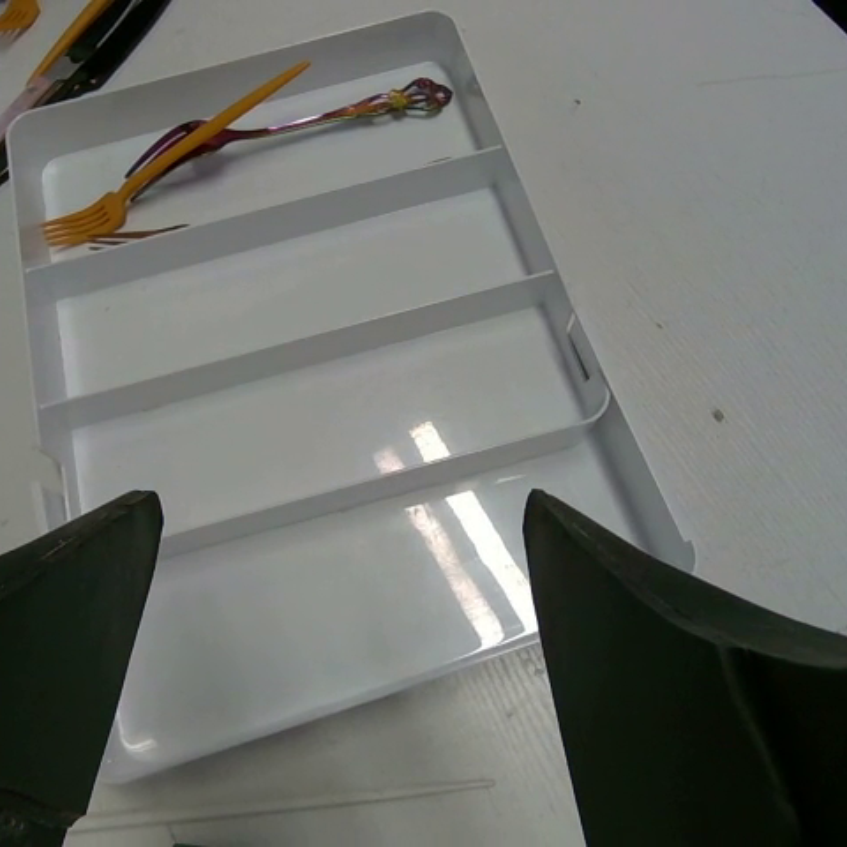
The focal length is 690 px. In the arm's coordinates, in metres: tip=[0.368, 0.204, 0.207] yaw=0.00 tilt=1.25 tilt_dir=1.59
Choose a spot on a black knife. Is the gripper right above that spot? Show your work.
Black knife: at (108, 52)
Going straight down, the gripper lands at: (372, 610)
Offset right in the image ≈ -0.174 m
Offset up in the image ≈ 0.351 m
Image right, in the arm's axes = (cos(yaw), sin(yaw)) = (cos(0.00), sin(0.00)) = (1.000, 0.000)
Image up, in the arm's axes = (-sin(yaw), cos(yaw)) = (0.000, 1.000)
Move = offset right × image right + offset up × image up = -0.174 × (1.000, 0.000) + 0.351 × (0.000, 1.000) = (-0.174, 0.351) m
Goal = tip + move = (0.368, 0.204) + (-0.174, 0.351) = (0.194, 0.555) m
Length of the move = √((-0.174)² + 0.351²) = 0.392 m
Lined up (within 0.02 m)? 0.392 ≥ 0.02, so no
